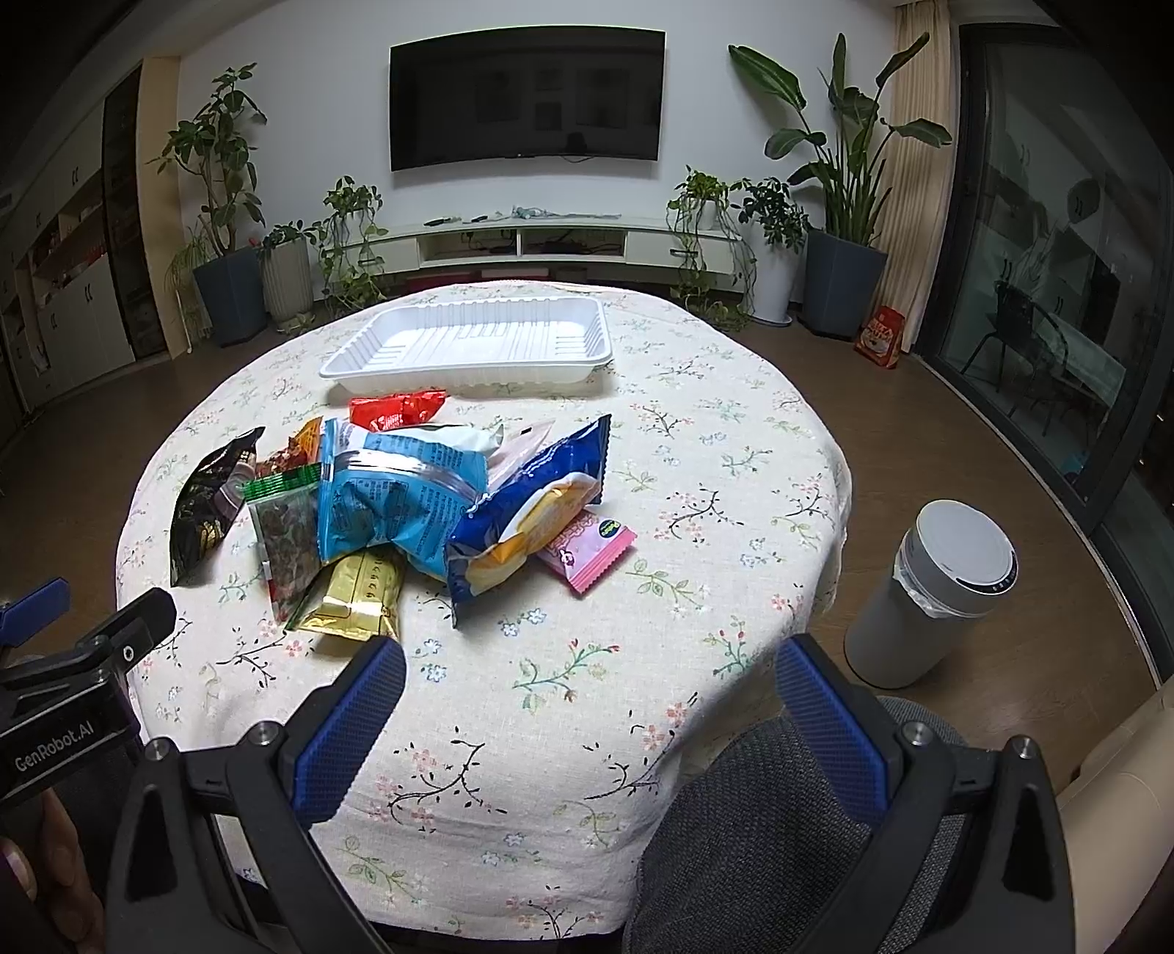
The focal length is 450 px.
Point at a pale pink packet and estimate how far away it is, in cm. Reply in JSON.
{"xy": [593, 541], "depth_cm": 23.9}
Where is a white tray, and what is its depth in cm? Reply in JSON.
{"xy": [544, 339], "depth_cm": 49.5}
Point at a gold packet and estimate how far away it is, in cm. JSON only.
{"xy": [352, 601], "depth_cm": 19.0}
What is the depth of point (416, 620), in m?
0.209
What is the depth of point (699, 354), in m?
0.459
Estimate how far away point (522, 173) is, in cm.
183.0
